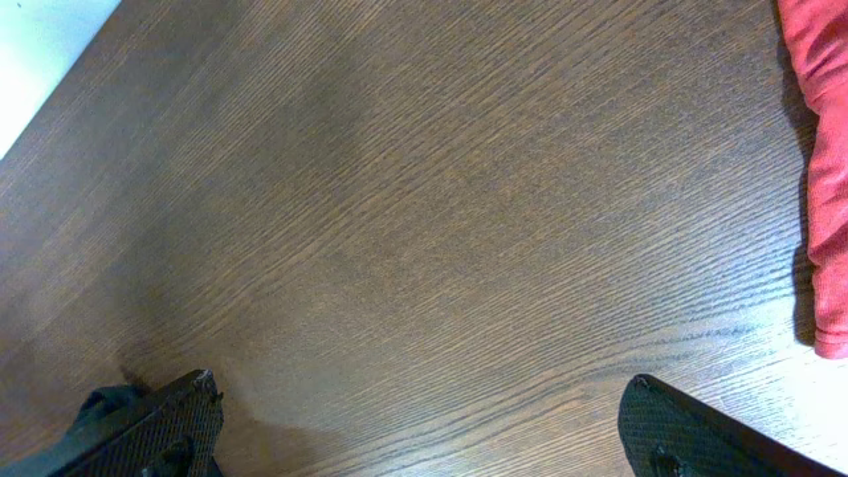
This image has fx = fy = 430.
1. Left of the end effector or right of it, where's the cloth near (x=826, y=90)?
right
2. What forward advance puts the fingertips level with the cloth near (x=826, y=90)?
roughly 139 mm
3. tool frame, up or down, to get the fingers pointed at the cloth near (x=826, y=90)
up
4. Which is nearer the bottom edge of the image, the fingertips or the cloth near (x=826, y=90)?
the fingertips
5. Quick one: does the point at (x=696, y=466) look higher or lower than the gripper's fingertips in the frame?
lower
